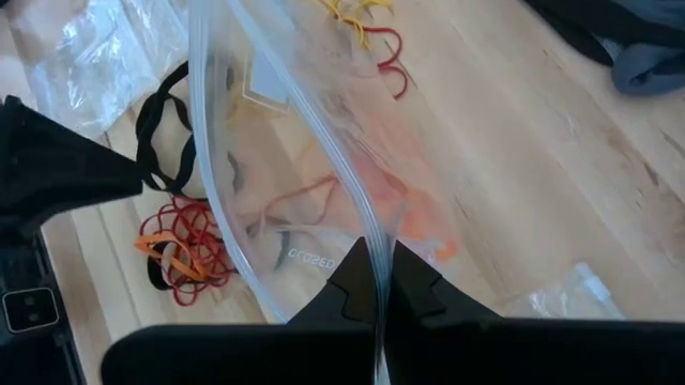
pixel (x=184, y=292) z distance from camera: 33.6cm
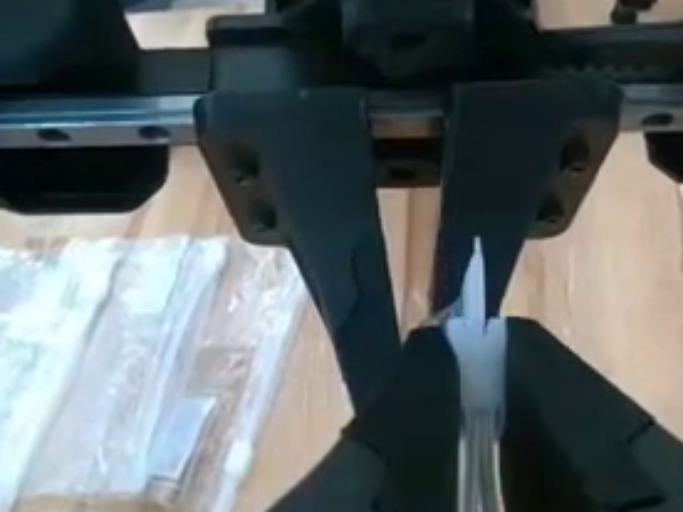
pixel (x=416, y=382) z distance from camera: 8.3cm
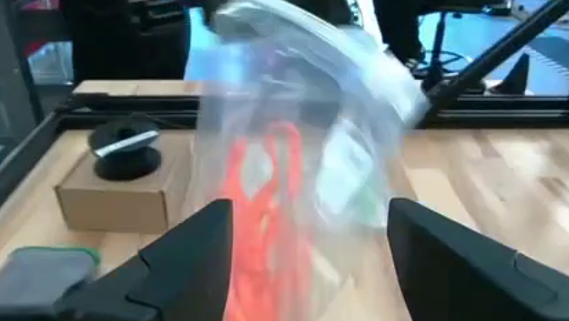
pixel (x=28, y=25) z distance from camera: 113.7cm
